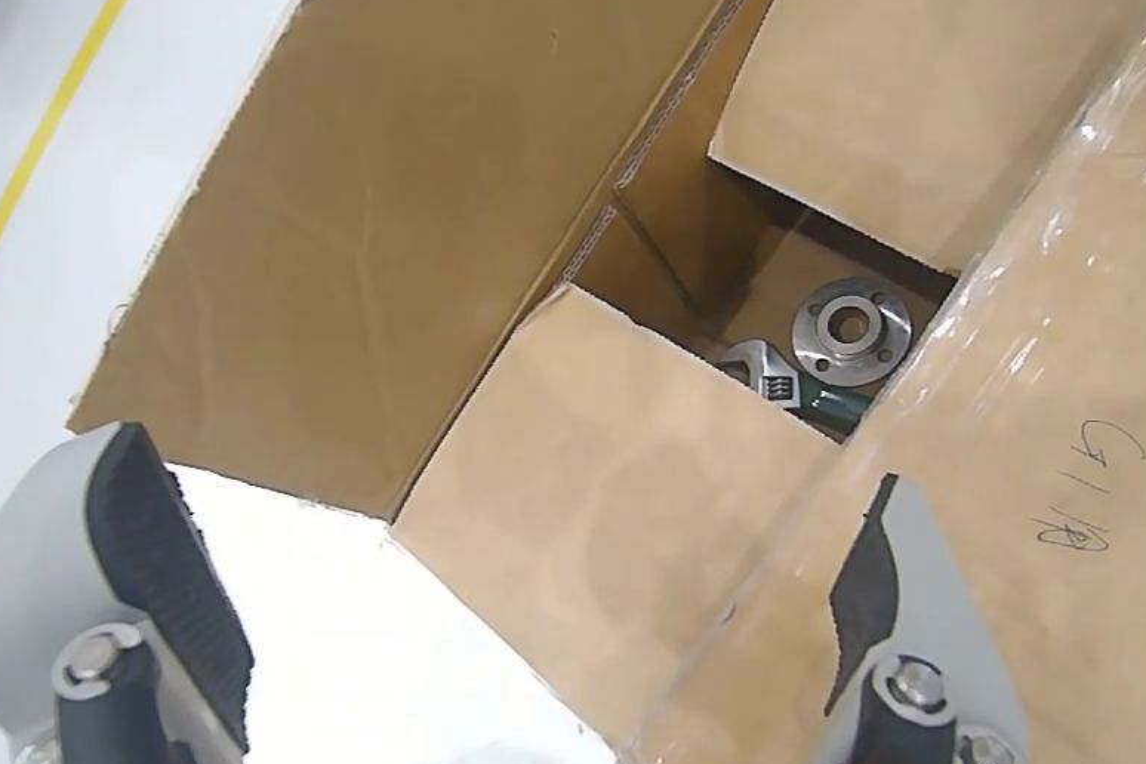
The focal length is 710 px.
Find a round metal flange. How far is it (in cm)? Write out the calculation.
Position in the image: (853, 329)
Edges: (852, 279), (852, 387)
Size in pixels = 387 − 279 = 108 px
Real size ≈ 5.3 cm
Depth = focal length × real size / size in pixels = 710 × 5.3 / 108 = 34.8 cm
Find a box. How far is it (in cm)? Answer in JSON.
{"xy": [459, 264], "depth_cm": 25.7}
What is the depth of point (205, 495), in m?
0.547
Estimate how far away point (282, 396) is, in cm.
25.5
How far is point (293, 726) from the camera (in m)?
0.478
